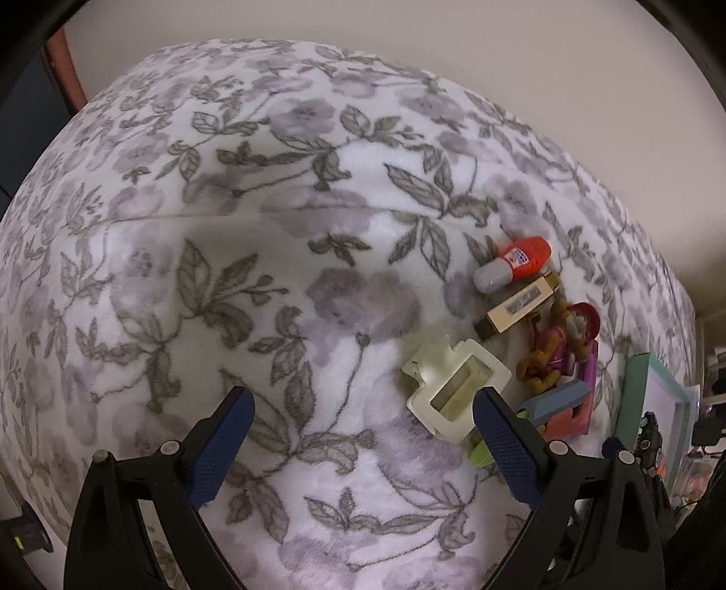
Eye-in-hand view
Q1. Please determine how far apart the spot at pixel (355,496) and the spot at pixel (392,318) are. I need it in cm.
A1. 10.8cm

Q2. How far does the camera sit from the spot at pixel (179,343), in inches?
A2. 5.6in

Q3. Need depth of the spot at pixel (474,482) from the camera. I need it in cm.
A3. 14.3cm

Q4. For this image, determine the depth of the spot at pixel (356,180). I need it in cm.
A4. 18.6cm

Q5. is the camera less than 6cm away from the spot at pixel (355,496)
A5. No

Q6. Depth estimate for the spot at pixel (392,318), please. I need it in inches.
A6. 6.4in

